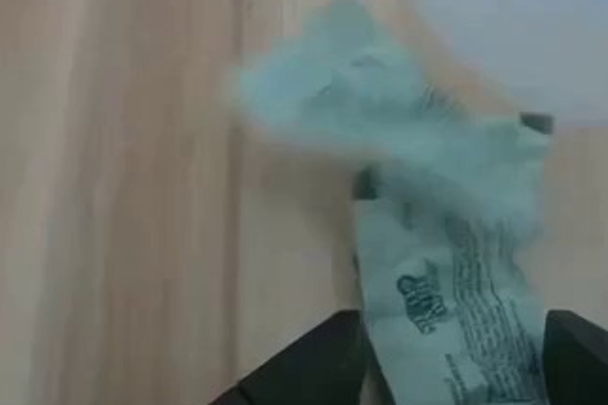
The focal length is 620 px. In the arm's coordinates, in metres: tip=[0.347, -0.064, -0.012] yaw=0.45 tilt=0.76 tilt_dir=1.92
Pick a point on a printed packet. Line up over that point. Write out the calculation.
Printed packet: at (463, 349)
Where the gripper would land: (450, 335)
Gap right in the image ≈ 0.002 m
Gap up in the image ≈ -0.002 m
Image right, in the arm's axes = (cos(yaw), sin(yaw)) = (cos(0.45), sin(0.45)) = (0.900, 0.435)
Image up, in the arm's axes = (-sin(yaw), cos(yaw)) = (-0.435, 0.900)
Move = gap right × image right + gap up × image up = 0.002 × (0.900, 0.435) + (-0.002) × (-0.435, 0.900) = (0.003, -0.001) m
Goal = tip + move = (0.347, -0.064) + (0.003, -0.001) = (0.350, -0.065) m
Length of the move = √(0.003² + (-0.001)²) = 0.003 m
Lined up already (within 0.02 m)? 0.003 < 0.02, so yes
